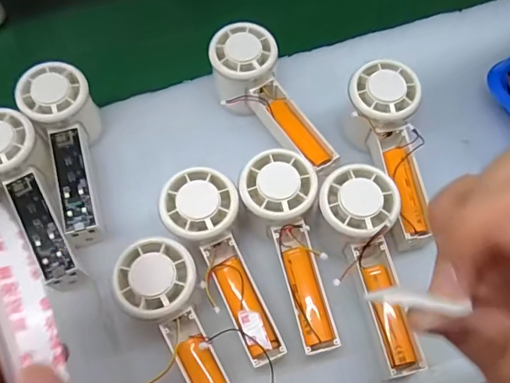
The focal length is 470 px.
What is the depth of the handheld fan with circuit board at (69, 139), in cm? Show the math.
Endpoints: (34, 65), (100, 239)
Real span: about 15.9 cm
Apparent span = sqrt((100 - 34)^2 + (239 - 65)^2) = 186 px
Depth = focal length * real span / apparent span = 470 * 15.9 / 186 = 40.2 cm
